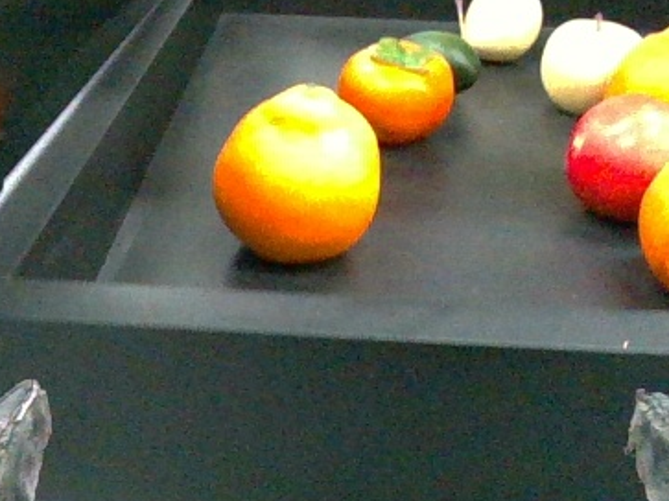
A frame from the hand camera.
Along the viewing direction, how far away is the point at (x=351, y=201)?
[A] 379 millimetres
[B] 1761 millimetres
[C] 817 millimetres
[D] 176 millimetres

A

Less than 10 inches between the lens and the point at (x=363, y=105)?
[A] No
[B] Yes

A

